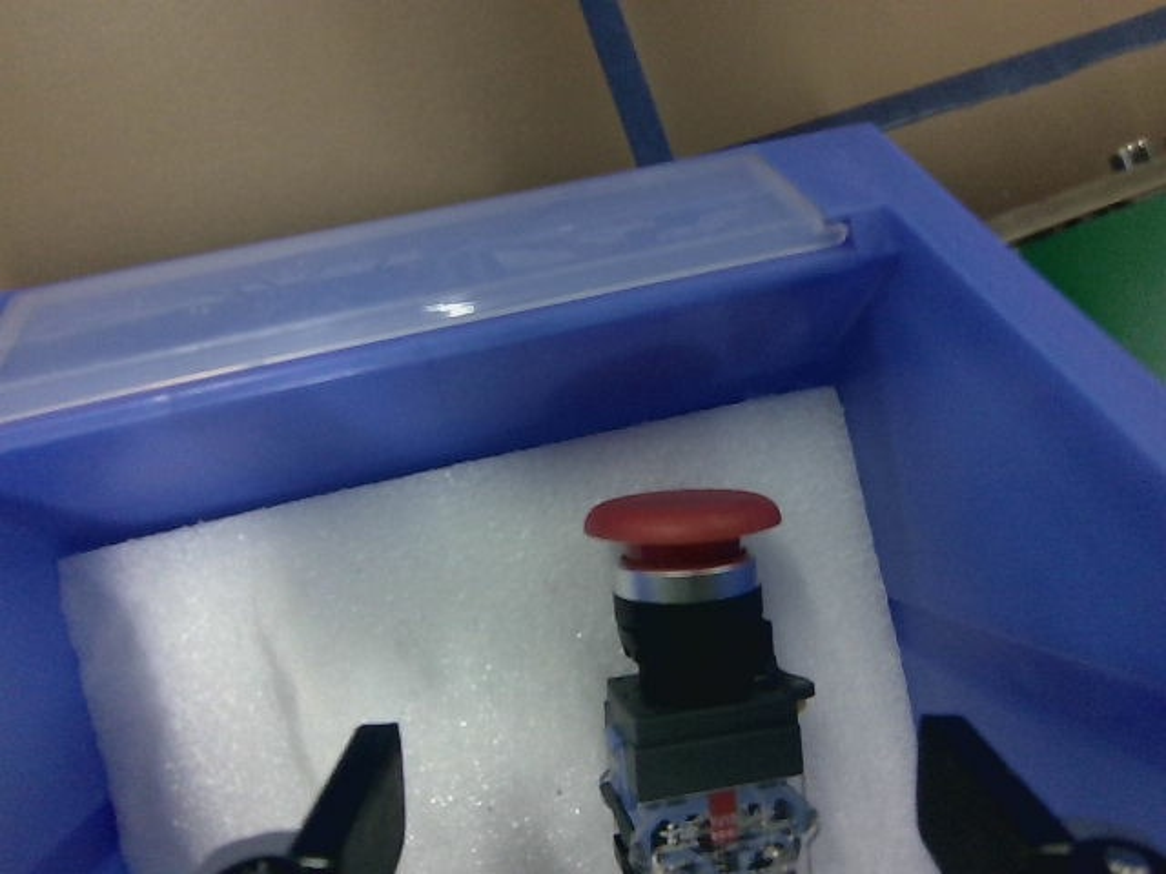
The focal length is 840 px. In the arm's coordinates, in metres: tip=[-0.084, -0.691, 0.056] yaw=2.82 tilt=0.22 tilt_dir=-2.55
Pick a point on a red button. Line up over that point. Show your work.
Red button: pixel (689, 629)
Spot straight below the gripper: (653, 742)
Error right in the image ≈ 0.007 m
Error up in the image ≈ 0.021 m
Image right, in the arm's axes = (cos(yaw), sin(yaw)) = (cos(2.82), sin(2.82)) = (-0.949, 0.316)
Image up, in the arm's axes = (-sin(yaw), cos(yaw)) = (-0.316, -0.949)
Move = error right × image right + error up × image up = 0.007 × (-0.949, 0.316) + 0.021 × (-0.316, -0.949) = (-0.013, -0.018) m
Target = tip + move = (-0.084, -0.691) + (-0.013, -0.018) = (-0.097, -0.709) m
Distance to move = √((-0.013)² + (-0.018)²) = 0.022 m
Lined up before moving (within 0.02 m)? 0.022 ≥ 0.02, so no
